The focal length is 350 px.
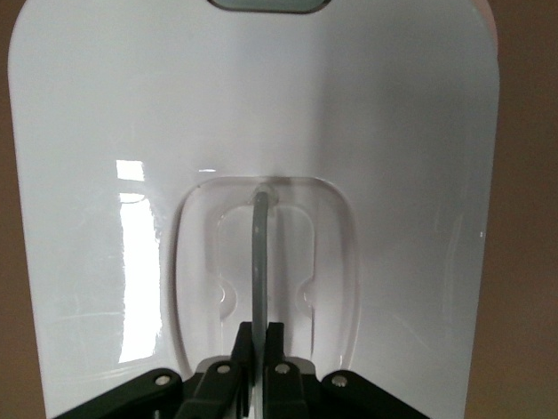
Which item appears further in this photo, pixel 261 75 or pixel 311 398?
pixel 261 75

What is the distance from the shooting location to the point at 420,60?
190mm

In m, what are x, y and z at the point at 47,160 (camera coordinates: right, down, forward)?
(-0.129, -0.027, 0.192)

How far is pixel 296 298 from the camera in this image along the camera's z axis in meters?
0.21

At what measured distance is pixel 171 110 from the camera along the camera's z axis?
19.1cm

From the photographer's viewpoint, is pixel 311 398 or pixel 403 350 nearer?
pixel 311 398

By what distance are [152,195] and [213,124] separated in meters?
0.05

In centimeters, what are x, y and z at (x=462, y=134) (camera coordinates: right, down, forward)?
(10.8, -4.4, 20.0)

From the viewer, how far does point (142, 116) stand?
191 mm

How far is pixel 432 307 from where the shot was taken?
0.22m

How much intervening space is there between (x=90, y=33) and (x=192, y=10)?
0.06 meters

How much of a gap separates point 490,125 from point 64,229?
25.7 centimetres

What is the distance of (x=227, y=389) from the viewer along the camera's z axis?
10.5 cm

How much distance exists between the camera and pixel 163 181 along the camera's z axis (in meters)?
0.20

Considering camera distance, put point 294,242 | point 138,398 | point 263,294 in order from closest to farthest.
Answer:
1. point 138,398
2. point 263,294
3. point 294,242

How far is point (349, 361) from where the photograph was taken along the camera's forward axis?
8.76 inches

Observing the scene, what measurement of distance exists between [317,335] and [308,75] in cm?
15.7

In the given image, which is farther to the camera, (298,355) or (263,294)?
(298,355)

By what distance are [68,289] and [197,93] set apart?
141mm

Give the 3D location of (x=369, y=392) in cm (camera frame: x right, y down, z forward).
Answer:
(2.7, 5.6, 10.3)

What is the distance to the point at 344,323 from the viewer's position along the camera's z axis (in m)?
0.22

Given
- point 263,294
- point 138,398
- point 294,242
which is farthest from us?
point 294,242

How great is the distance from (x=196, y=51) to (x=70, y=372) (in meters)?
0.21
